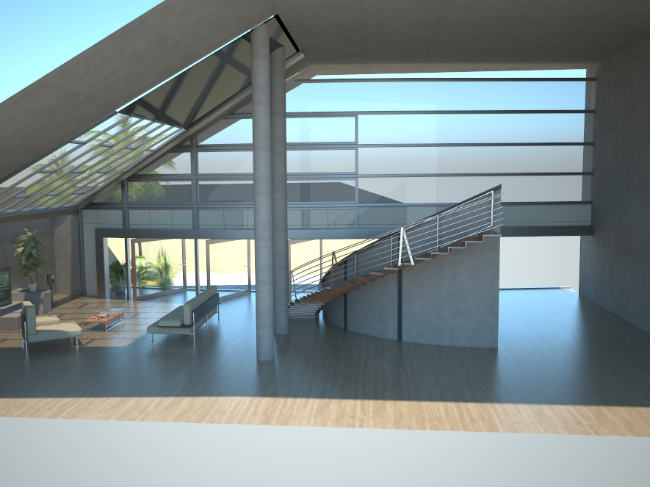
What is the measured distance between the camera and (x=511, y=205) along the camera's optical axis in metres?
20.0

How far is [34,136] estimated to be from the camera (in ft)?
40.3

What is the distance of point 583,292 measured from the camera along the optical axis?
2096cm

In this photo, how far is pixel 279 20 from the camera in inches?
529

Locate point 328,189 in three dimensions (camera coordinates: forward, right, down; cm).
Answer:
(1962, 11, -161)

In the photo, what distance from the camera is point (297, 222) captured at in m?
19.8

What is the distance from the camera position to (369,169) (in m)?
19.6

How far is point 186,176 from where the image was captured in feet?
65.5

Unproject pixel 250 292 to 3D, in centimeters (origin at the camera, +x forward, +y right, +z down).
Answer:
(2173, -248, 165)

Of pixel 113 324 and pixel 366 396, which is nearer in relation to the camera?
pixel 366 396

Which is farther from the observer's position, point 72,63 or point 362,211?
point 362,211

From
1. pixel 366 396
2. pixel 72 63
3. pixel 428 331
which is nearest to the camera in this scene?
pixel 72 63

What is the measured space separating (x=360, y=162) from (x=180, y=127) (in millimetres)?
5418

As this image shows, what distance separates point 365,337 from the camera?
51.4 feet

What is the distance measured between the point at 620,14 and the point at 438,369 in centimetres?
822

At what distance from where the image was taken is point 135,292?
801 inches

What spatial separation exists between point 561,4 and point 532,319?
8.26 meters

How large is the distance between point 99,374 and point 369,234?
9.28m

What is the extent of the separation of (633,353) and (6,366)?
522 inches

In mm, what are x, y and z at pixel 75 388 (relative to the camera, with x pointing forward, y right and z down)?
(11899, -4607, 2683)

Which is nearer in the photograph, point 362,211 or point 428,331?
point 428,331

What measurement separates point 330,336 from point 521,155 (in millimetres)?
8646

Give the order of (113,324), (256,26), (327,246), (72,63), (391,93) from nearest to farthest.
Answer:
(72,63) < (256,26) < (113,324) < (391,93) < (327,246)
